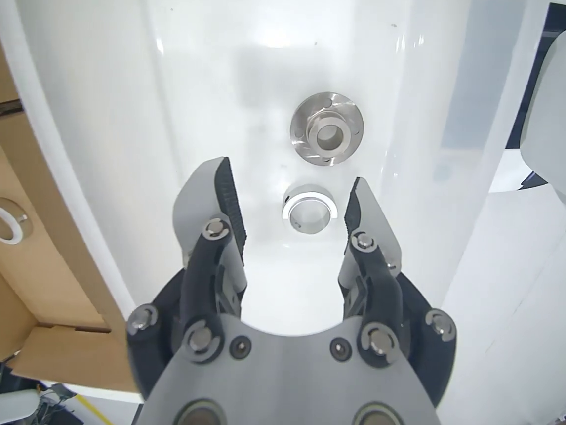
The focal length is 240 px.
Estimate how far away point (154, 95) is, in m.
0.175
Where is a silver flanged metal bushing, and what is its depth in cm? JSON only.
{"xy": [328, 124], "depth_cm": 16.0}
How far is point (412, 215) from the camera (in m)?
0.226
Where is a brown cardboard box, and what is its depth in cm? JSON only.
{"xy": [49, 305], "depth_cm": 29.0}
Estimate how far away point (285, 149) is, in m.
0.194
